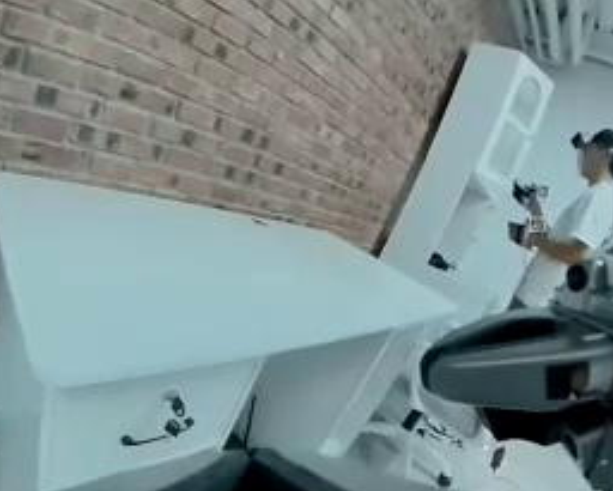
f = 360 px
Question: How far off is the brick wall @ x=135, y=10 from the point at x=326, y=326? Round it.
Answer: approximately 0.8 m

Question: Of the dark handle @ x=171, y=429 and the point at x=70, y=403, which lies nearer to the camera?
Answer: the point at x=70, y=403

